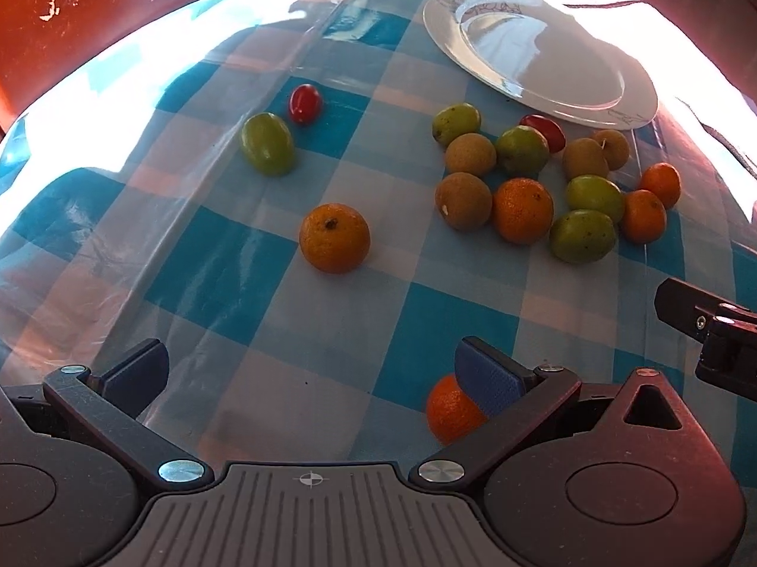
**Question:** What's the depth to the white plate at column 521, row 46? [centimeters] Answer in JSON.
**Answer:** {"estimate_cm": 30.4}

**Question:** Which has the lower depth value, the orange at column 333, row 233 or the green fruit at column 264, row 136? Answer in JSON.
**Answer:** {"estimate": "orange"}

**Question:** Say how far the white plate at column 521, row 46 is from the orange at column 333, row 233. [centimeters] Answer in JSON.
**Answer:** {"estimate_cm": 24.8}

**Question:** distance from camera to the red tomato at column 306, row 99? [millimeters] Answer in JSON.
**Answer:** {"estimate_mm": 249}

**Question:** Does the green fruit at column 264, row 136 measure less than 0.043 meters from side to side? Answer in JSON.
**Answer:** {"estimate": true}

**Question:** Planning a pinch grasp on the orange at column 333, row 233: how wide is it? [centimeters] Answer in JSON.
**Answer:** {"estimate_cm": 3.1}

